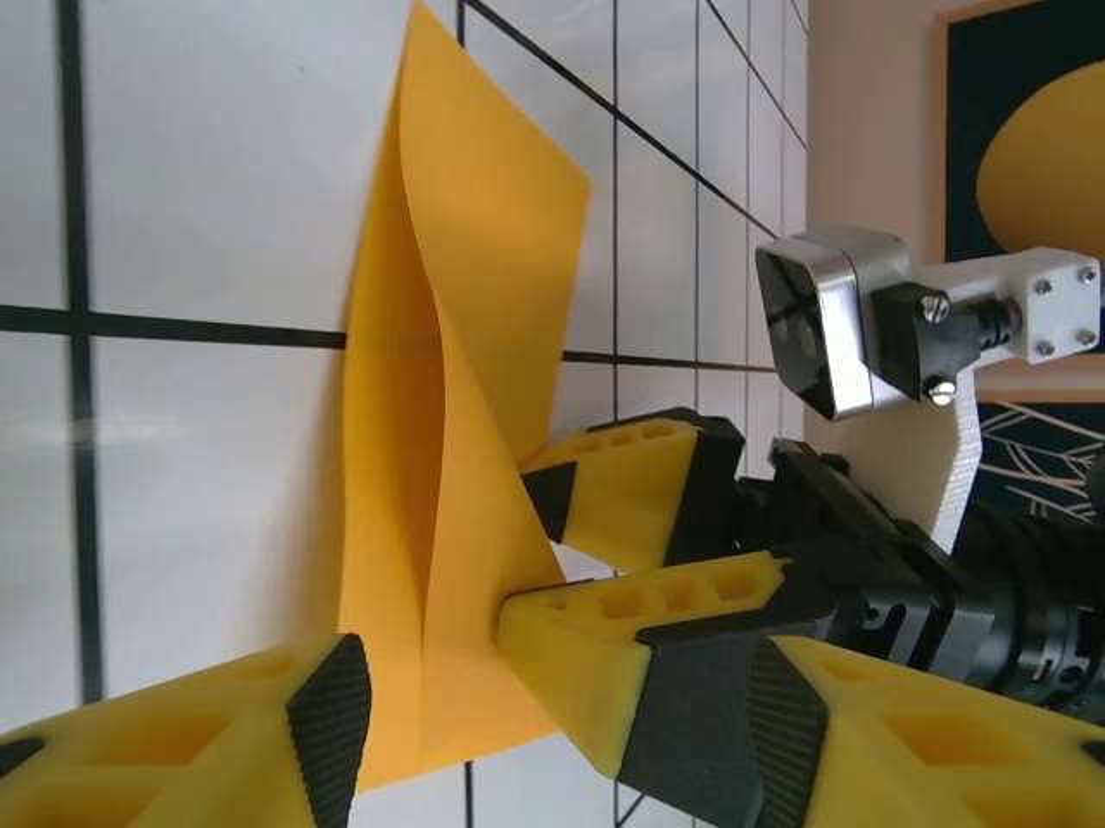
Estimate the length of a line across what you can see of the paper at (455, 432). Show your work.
Actual size ≈ 19.3 cm
Edges: (434, 768), (479, 70)
Size in the image = sqrt((479 - 434)^2 + (768 - 70)^2) = 699 px
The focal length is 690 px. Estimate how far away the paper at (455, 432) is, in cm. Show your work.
Depth = focal length * actual size / size in the image = 690 * 19.3 / 699 = 19.1 cm
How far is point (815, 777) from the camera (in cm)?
7.2
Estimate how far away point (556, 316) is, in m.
0.238
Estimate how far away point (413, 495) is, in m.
0.175
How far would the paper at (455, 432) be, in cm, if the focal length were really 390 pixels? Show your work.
Depth = focal length * actual size / size in the image = 390 * 19.3 / 699 = 10.8 cm
